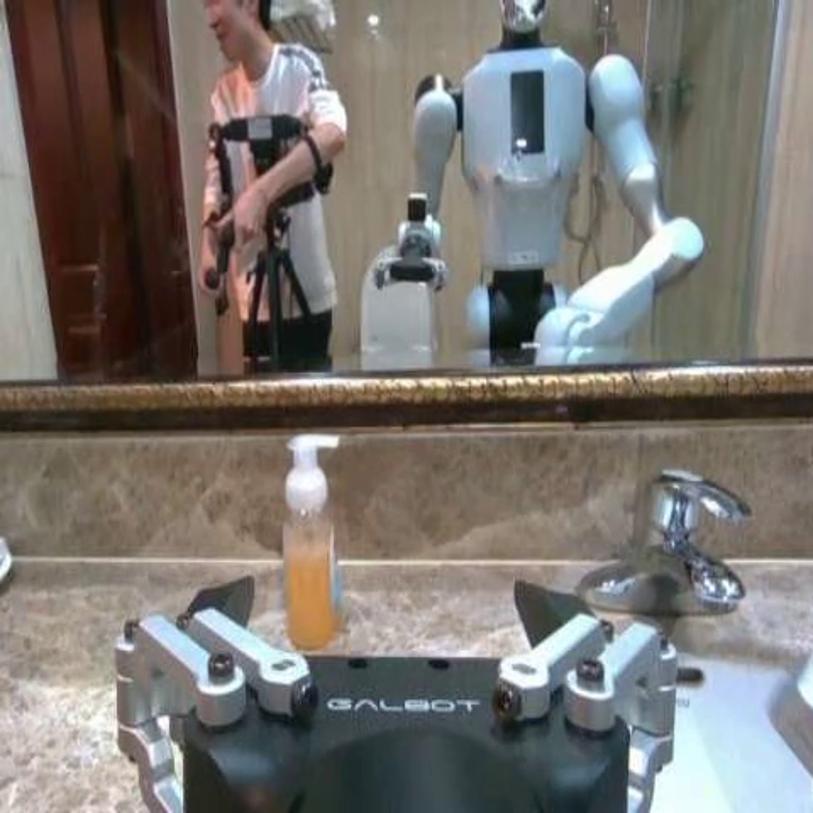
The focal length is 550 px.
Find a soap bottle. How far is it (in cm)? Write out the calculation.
Location: (307, 532)
Edges: (283, 542), (332, 542)
Size in the image = 332 − 283 = 49 px
Real size ≈ 4.7 cm
Depth = focal length × real size / size in the image = 550 × 4.7 / 49 = 52.8 cm
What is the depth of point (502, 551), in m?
0.61
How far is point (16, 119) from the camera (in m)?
1.12
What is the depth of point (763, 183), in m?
2.00
